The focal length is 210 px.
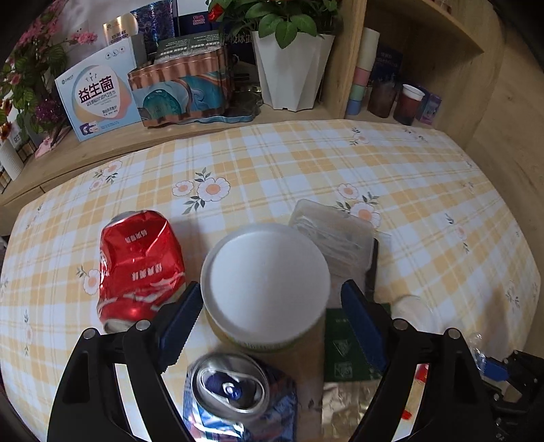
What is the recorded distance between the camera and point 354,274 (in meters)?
0.18

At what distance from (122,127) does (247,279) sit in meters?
0.55

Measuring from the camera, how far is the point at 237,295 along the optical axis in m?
0.11

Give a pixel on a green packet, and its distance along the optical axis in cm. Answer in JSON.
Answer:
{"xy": [343, 350], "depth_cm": 13.0}

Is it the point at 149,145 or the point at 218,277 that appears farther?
the point at 149,145

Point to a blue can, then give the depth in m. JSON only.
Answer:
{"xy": [235, 398], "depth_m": 0.095}

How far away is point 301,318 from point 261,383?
5.4cm

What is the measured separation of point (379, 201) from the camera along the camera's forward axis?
0.768 feet

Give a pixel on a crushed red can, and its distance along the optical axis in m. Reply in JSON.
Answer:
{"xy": [139, 261], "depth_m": 0.138}

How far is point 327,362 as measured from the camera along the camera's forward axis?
12.9cm

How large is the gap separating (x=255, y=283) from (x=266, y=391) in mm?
72

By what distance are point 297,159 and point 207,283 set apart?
211 millimetres

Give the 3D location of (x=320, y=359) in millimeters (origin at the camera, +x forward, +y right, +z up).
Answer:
(136, 39, -104)

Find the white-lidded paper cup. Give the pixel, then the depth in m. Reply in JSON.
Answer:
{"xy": [265, 275], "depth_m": 0.113}

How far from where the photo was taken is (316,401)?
115 millimetres

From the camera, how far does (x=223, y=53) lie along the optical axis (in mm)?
302

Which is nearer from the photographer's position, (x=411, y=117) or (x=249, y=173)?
(x=249, y=173)

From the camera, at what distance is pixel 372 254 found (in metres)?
0.19

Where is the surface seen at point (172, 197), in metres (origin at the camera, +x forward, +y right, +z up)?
(0.224, -0.115, 0.033)

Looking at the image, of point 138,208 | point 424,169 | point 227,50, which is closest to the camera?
point 138,208

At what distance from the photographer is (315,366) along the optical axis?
133 millimetres
